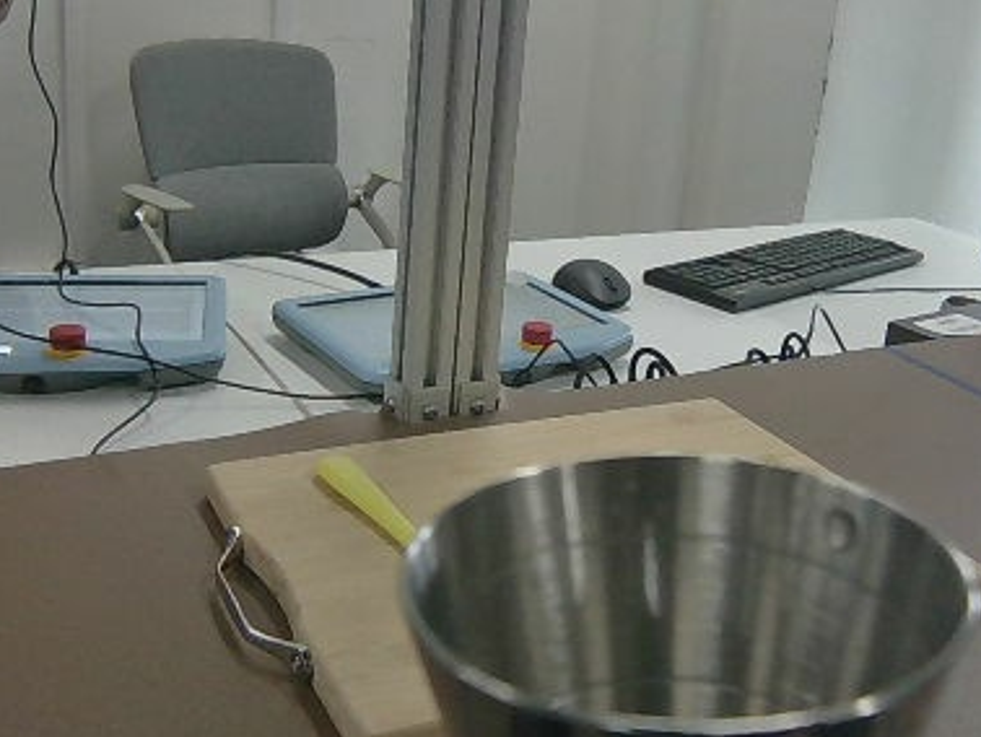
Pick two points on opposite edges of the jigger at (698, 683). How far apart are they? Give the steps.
True size: about 7.6 cm
Endpoints: (432, 683), (938, 683)
Size in the image = 938 - 432 = 506 px
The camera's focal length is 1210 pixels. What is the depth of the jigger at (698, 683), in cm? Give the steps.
Depth = focal length * true size / size in the image = 1210 * 7.6 / 506 = 18.2 cm
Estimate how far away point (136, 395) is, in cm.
99.6
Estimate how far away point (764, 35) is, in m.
2.641
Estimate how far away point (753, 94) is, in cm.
267.9
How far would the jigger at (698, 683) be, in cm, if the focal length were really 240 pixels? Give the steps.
Depth = focal length * true size / size in the image = 240 * 7.6 / 506 = 3.6 cm
